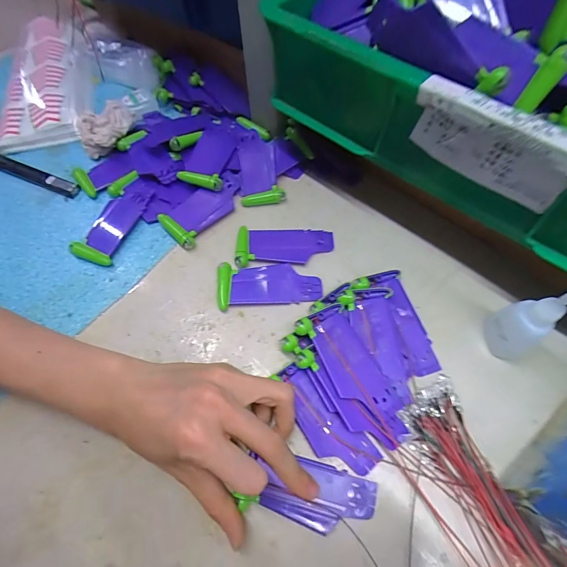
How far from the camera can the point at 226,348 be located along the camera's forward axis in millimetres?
272

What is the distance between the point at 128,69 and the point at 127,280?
0.29 metres

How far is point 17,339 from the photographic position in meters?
0.23

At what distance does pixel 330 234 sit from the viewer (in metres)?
0.32

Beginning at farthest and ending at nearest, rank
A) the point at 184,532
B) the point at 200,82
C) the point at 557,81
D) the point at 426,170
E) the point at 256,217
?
the point at 200,82, the point at 256,217, the point at 426,170, the point at 184,532, the point at 557,81

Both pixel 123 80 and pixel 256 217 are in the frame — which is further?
pixel 123 80

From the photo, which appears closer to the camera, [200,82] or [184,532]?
[184,532]

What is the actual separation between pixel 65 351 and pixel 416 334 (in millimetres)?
263

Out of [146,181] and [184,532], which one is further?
[146,181]

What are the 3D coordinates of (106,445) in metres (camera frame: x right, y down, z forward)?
(-0.128, 0.117, 0.240)

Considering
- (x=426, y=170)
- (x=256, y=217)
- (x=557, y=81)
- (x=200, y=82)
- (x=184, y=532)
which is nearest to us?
(x=557, y=81)

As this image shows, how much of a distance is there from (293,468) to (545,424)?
18.5 cm

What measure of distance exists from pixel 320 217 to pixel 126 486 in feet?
0.88

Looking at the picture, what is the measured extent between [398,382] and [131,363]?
195 mm

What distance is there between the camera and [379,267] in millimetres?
294

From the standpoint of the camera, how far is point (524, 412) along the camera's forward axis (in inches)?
9.69

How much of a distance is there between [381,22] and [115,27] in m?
0.37

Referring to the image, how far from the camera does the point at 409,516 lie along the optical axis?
217mm

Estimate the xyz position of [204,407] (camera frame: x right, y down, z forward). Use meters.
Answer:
(-0.046, 0.072, 0.193)

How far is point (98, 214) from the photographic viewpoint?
333mm

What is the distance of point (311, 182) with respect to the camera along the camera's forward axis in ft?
1.14

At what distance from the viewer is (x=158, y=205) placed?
327 millimetres

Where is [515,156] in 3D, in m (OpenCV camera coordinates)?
(0.141, -0.077, 0.202)
